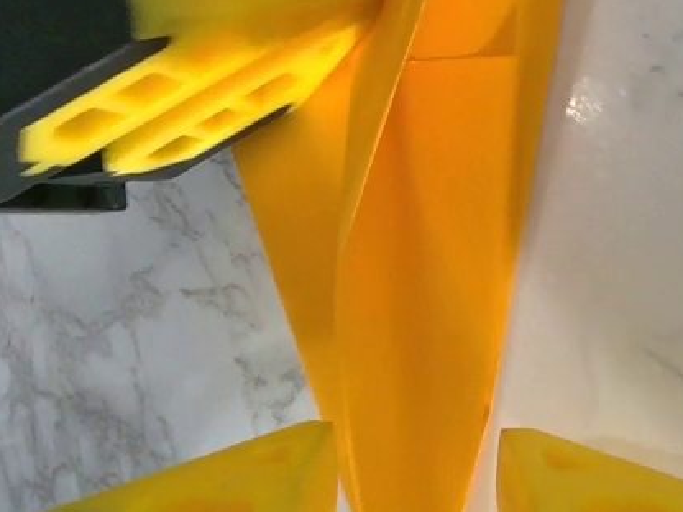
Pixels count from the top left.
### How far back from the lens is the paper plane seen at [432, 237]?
10.8cm

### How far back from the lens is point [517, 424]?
10.3cm

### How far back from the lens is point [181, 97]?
10.6cm

